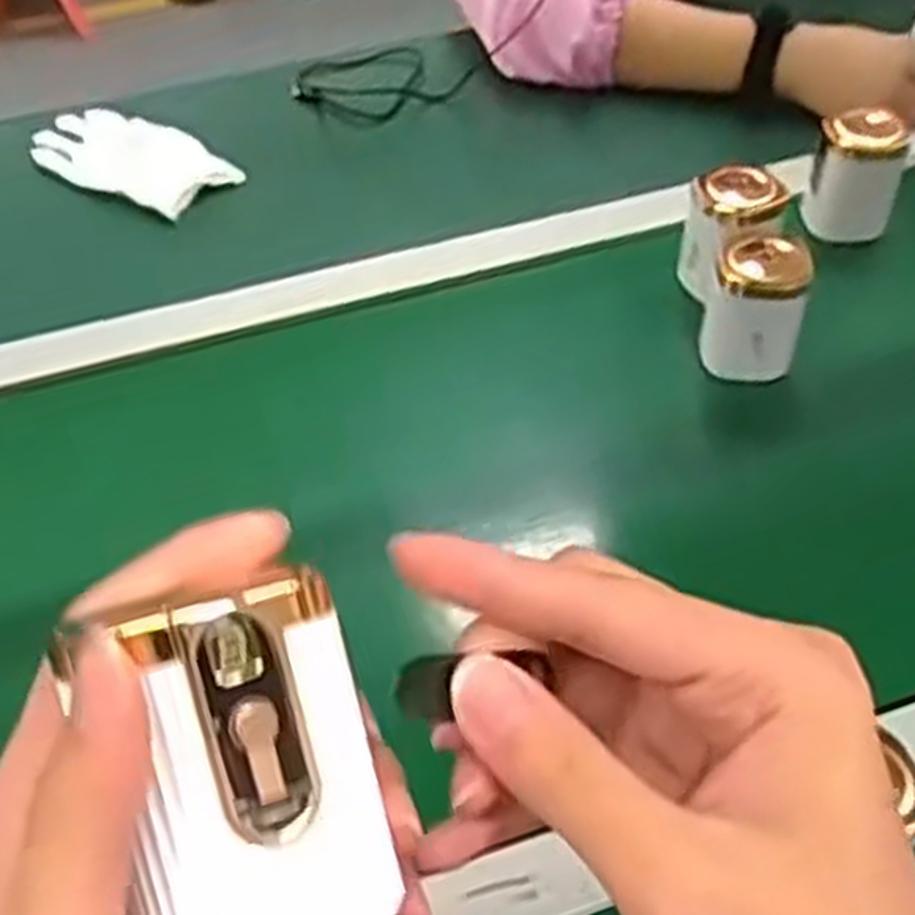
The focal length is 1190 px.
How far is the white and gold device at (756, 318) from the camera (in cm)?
74.0
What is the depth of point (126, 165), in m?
0.905
